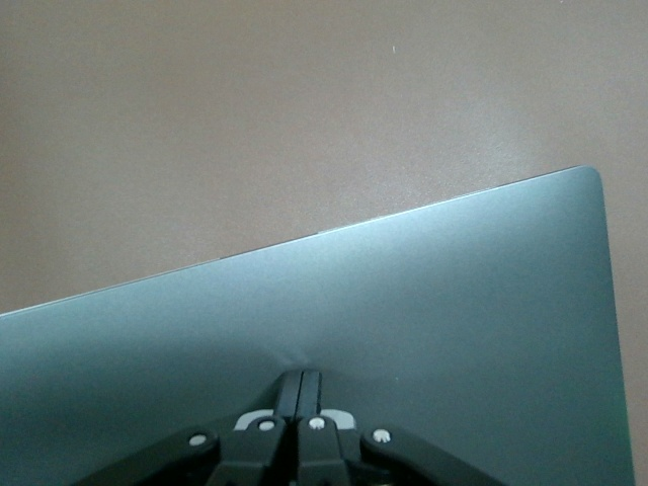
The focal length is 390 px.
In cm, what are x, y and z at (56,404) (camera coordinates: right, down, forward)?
(-12.5, 7.3, 18.0)

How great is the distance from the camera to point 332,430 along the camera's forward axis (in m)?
0.116

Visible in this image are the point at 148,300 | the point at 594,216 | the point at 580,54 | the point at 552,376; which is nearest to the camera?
the point at 148,300

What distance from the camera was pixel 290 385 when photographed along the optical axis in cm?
15.1

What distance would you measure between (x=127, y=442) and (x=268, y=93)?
0.199 metres

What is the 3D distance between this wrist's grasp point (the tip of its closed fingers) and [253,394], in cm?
3.5

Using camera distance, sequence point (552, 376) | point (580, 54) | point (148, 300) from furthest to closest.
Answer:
point (580, 54) → point (552, 376) → point (148, 300)

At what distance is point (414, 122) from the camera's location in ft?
0.790

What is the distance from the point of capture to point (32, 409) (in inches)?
7.03

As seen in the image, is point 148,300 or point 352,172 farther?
point 352,172

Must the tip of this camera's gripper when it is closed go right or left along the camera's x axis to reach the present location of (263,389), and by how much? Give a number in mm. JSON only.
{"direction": "left", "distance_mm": 20}

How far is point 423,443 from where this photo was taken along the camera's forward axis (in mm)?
106

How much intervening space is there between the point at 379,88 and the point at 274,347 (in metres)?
0.166

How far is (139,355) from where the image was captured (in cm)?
18.3

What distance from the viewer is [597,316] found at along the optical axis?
8.78 inches

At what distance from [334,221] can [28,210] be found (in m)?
0.164

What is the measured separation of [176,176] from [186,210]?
20 millimetres

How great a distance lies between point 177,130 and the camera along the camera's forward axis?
22.3 centimetres

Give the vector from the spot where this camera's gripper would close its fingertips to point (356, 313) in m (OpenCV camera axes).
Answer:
(0.025, -0.029, 0.031)

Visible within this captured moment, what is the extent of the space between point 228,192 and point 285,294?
0.229 feet

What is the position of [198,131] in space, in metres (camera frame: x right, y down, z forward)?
(-0.073, -0.067, 0.224)

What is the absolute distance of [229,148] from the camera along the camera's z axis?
0.736 feet

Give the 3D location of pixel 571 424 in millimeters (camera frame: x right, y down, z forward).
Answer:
(133, 97, 212)

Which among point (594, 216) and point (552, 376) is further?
point (594, 216)

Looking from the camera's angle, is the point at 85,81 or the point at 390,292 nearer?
the point at 390,292

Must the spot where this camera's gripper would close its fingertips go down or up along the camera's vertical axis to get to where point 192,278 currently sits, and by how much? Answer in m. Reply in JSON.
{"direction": "up", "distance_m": 0.047}

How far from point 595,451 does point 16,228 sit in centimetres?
33.4
